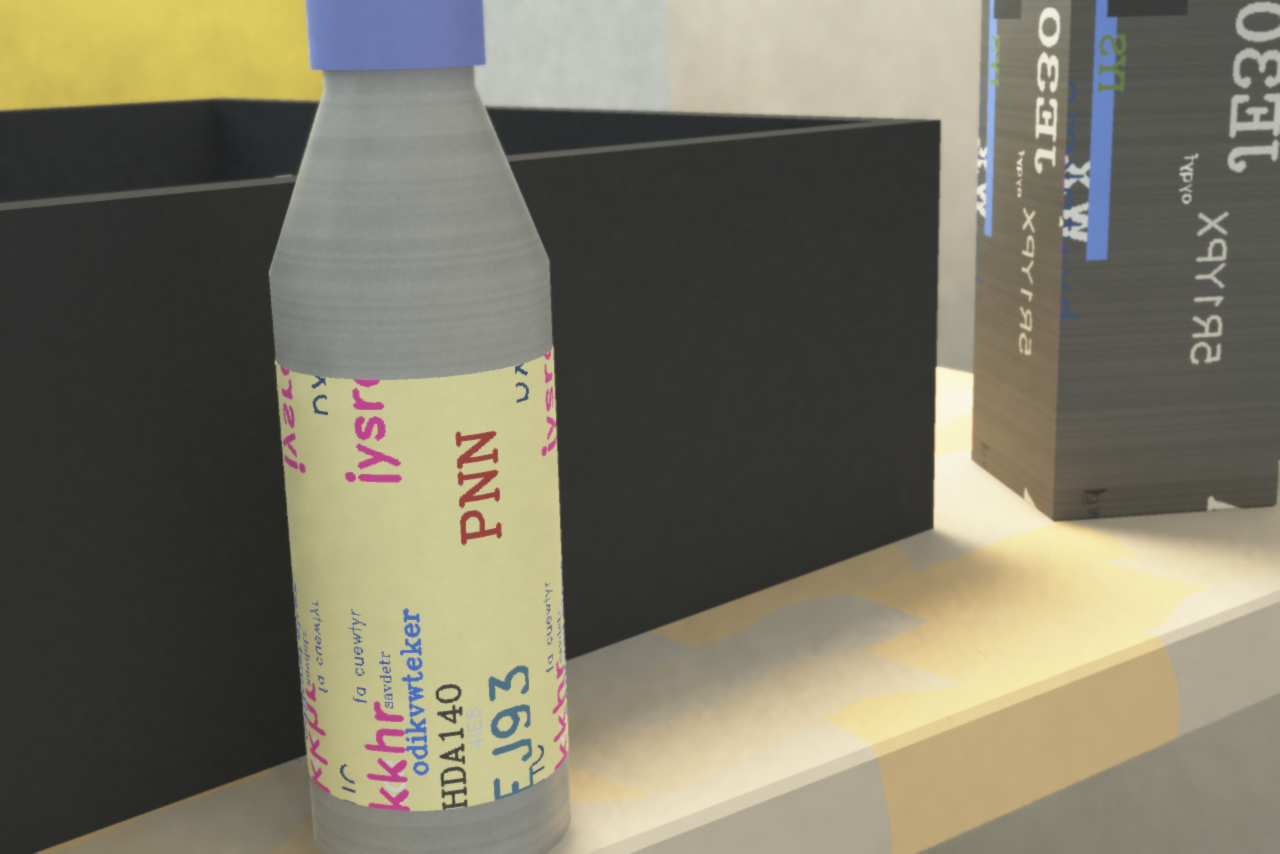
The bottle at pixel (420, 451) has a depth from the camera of 0.276 metres.
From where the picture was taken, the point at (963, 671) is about 0.386 metres away.
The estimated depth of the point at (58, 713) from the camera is 0.310 metres.
